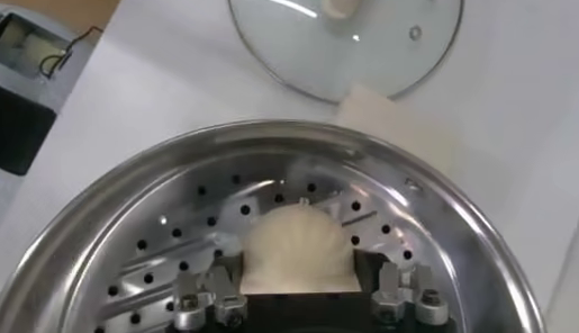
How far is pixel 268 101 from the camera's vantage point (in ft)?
1.340

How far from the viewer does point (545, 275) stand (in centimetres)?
42.1

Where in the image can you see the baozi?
(299, 251)

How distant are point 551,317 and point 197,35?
0.511 meters

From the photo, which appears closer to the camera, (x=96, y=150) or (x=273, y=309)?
(x=273, y=309)

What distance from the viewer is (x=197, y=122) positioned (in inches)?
15.74

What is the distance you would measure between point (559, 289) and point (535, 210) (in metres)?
0.096

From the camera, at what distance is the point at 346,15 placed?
42.3cm

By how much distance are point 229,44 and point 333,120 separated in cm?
14.0

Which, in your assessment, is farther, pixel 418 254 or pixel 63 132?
pixel 63 132

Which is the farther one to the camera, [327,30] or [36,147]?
[36,147]

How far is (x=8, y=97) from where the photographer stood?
2.633 feet

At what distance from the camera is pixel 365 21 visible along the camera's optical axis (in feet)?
1.399

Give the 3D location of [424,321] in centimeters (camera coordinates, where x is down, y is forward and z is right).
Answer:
(6.2, 14.6, 5.4)

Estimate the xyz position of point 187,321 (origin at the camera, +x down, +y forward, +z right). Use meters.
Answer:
(0.059, 0.140, -0.039)

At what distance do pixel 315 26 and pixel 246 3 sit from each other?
0.260 ft

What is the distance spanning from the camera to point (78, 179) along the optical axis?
38.1cm

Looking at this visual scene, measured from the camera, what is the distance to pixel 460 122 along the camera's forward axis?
0.428 m
